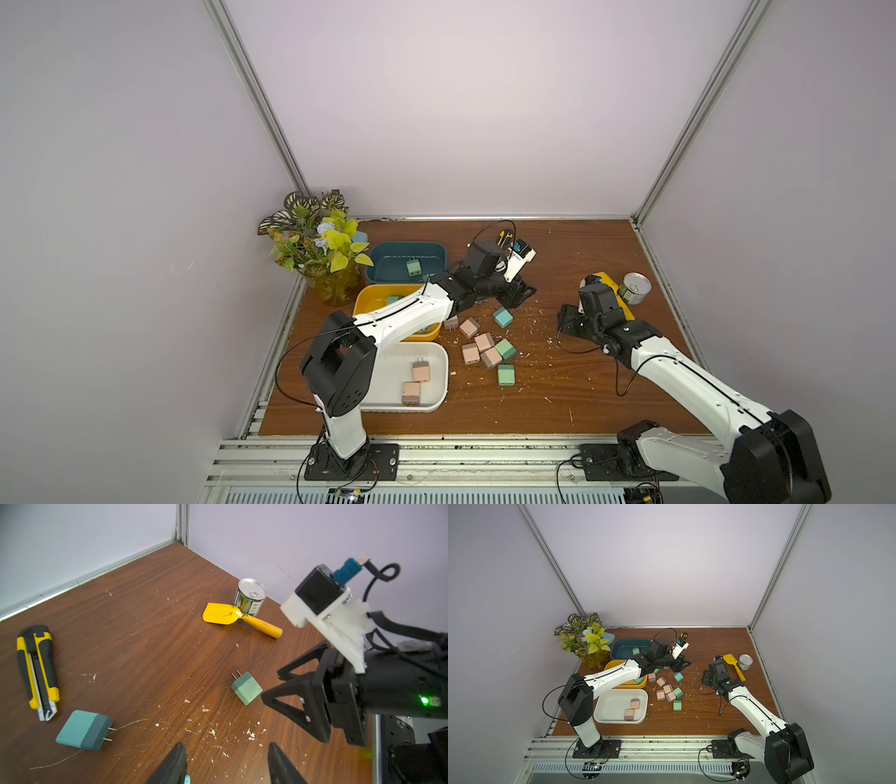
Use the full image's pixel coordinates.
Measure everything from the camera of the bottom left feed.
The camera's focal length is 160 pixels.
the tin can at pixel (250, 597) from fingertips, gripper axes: Right 0.063 meters; up 0.036 meters; forward 0.324 meters.
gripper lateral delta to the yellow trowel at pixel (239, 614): Right 0.036 meters.
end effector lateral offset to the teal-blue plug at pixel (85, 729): Left 0.184 meters.
